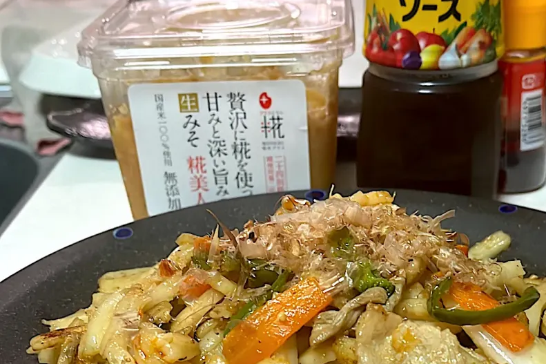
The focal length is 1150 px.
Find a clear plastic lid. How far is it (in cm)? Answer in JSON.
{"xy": [224, 23], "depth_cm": 56.2}
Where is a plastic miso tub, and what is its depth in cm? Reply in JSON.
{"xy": [221, 88], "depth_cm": 54.8}
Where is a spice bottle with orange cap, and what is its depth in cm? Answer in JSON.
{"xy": [526, 83], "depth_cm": 58.3}
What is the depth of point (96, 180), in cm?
66.8
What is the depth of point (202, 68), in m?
0.547
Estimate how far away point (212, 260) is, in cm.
45.8
